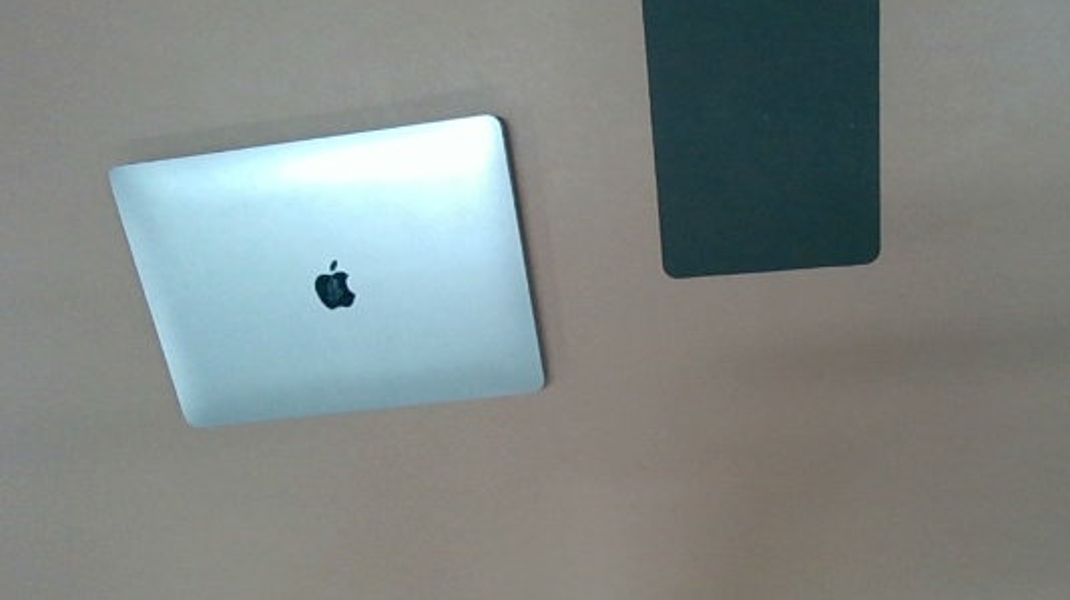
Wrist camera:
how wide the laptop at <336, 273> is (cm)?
21.1

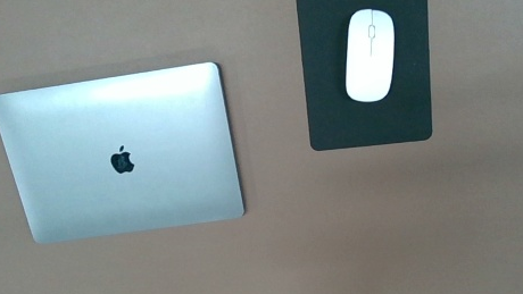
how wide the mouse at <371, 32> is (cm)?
5.7

